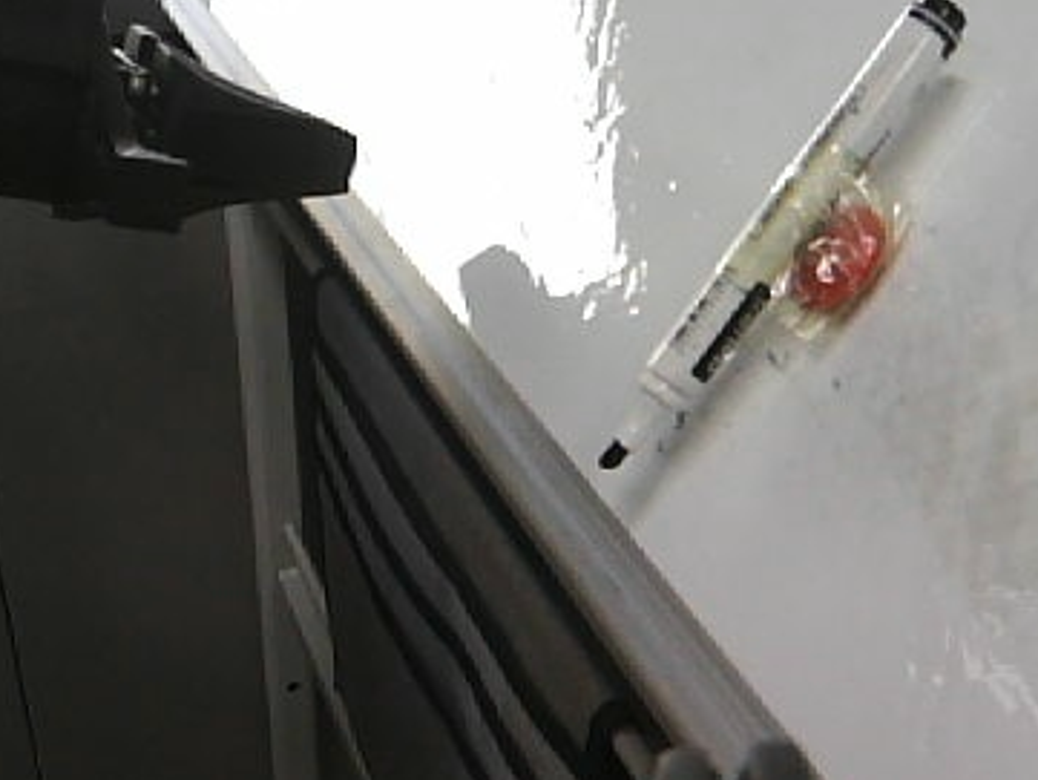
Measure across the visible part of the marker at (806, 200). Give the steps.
Physical span ≈ 14.3 cm
Edges: (611, 467), (951, 2)
Span in the image = √((951 - 611)² + (467 - 2)²) = 576 px
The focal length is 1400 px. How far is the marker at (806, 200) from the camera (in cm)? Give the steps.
Distance = focal length · physical span / span in the image = 1400 · 14.3 / 576 = 34.8 cm
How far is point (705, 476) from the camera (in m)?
0.356
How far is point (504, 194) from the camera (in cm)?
49.4
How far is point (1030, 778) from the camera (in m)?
0.261
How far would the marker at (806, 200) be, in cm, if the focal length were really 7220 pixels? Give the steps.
Distance = focal length · physical span / span in the image = 7220 · 14.3 / 576 = 179.2 cm
